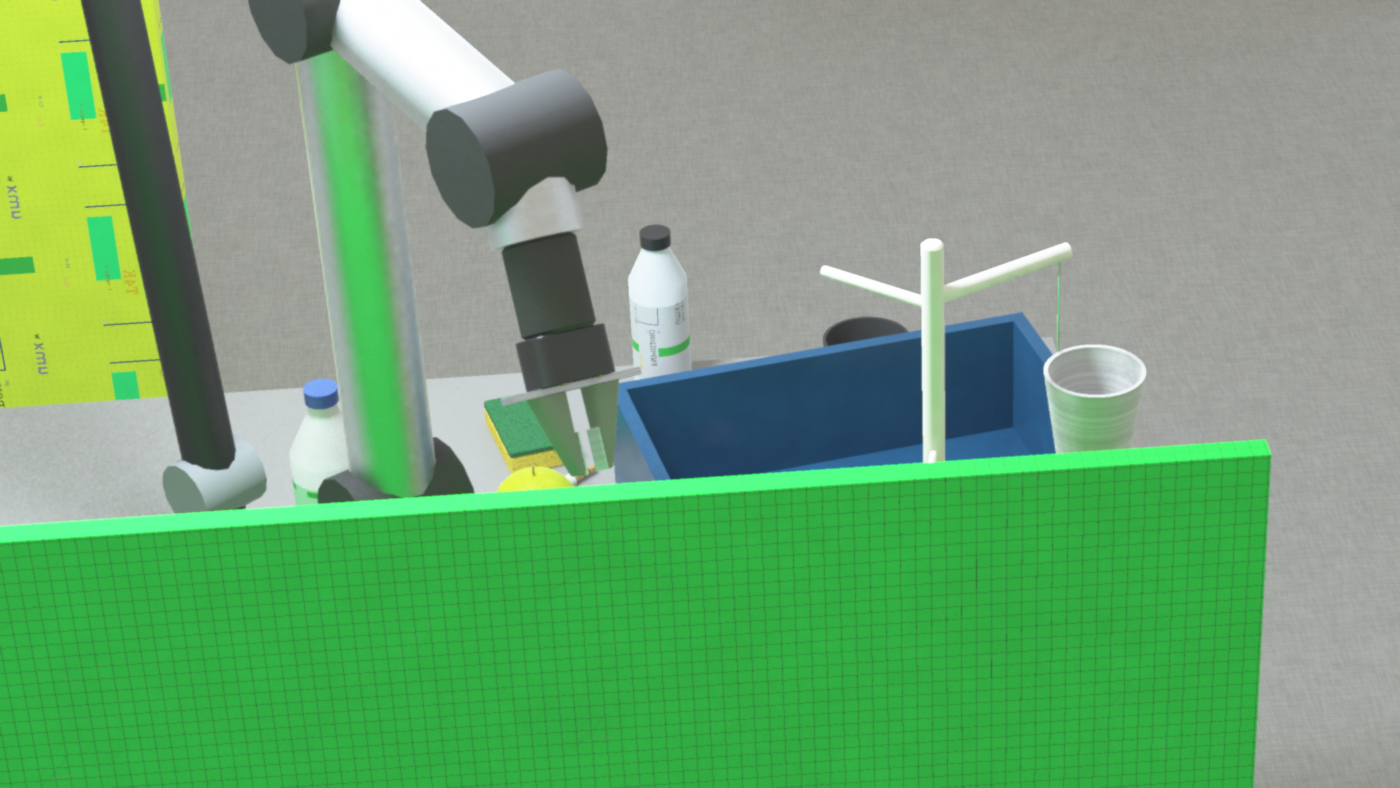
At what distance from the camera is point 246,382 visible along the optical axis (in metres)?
4.959

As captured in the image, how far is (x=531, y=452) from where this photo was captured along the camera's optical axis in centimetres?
311.7

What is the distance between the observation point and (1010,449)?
122.80 inches

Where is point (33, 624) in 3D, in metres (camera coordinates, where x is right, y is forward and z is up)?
(-0.465, 2.311, -0.161)

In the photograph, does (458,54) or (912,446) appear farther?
(912,446)

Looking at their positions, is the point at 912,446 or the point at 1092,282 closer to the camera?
the point at 912,446

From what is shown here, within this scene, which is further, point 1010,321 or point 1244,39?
point 1244,39

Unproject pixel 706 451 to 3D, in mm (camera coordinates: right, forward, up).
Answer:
(6, 3074, -53)

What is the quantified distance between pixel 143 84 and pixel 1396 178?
120.11 inches

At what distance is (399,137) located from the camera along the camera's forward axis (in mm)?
5637

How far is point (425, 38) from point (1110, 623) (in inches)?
26.29

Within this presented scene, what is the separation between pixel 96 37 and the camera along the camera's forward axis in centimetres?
272.6

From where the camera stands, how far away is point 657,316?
3.191 m

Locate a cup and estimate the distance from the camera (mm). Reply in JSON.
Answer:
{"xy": [1093, 397], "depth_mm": 2617}

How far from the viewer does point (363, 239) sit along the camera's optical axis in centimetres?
261.4

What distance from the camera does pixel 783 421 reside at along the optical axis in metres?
3.080

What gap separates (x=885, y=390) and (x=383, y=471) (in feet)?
1.890

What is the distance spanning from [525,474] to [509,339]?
80.93 inches
